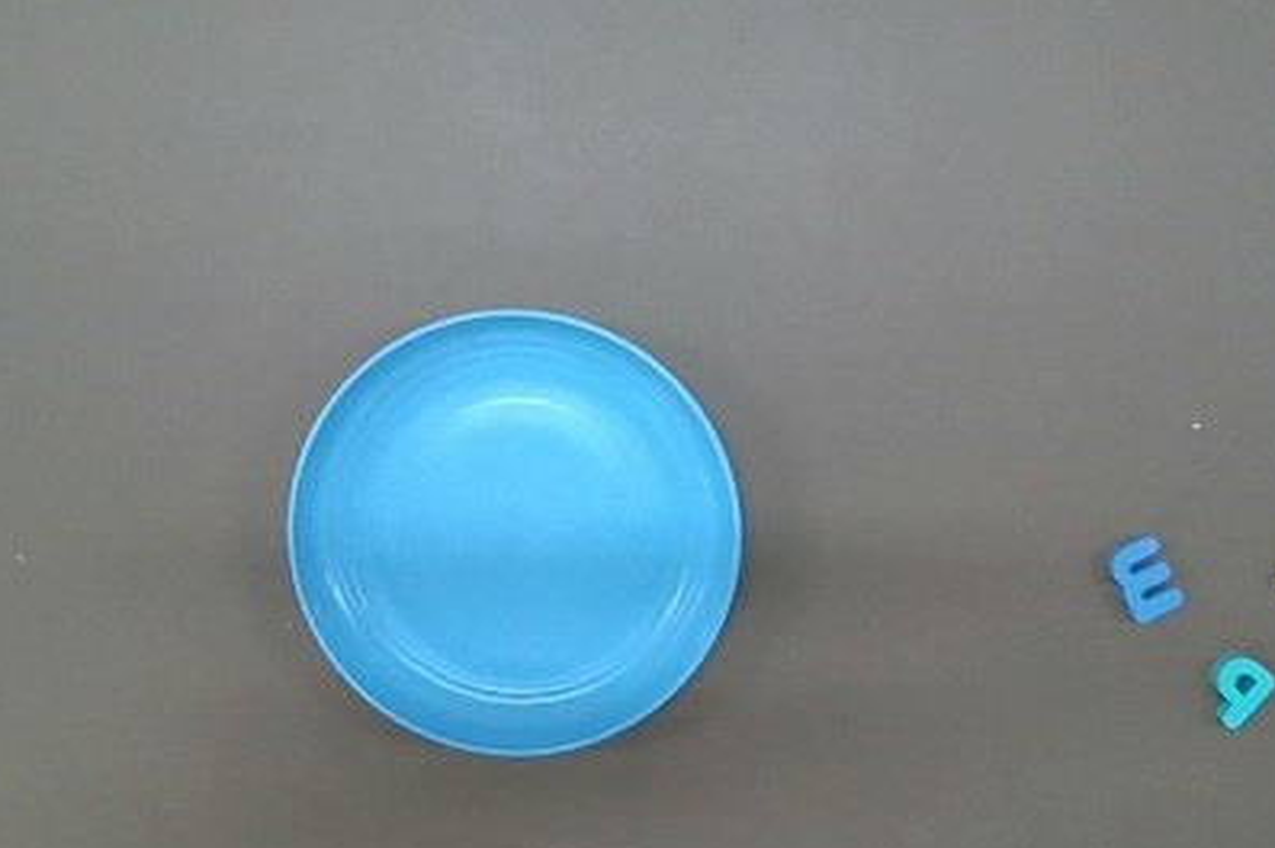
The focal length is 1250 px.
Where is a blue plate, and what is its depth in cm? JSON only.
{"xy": [512, 518], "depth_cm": 56.3}
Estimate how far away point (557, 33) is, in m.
0.539
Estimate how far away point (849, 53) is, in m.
0.540
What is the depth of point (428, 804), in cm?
58.7
